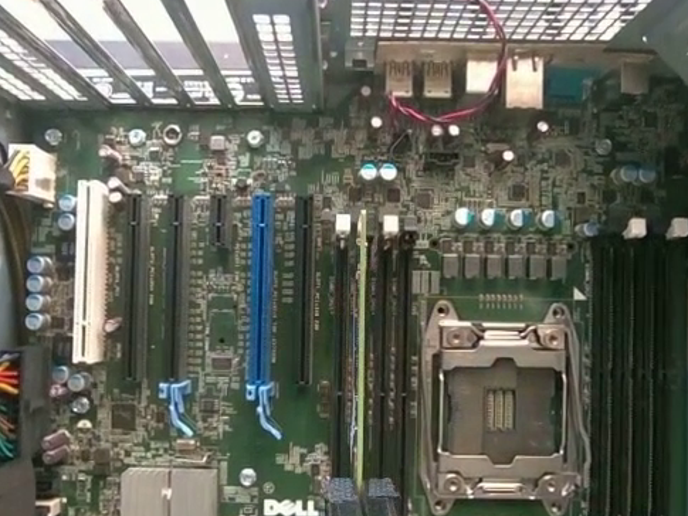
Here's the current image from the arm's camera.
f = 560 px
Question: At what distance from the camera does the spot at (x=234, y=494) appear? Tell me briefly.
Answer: 263 mm or so.

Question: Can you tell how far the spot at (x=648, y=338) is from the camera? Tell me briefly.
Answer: 270 mm, roughly.

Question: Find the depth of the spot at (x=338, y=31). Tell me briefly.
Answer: Maybe 236 mm.

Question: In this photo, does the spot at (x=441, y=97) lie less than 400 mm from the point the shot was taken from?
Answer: yes

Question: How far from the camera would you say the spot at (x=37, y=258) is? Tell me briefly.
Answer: It's about 263 mm away.

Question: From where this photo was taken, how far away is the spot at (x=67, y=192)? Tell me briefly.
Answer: Its depth is about 273 mm.

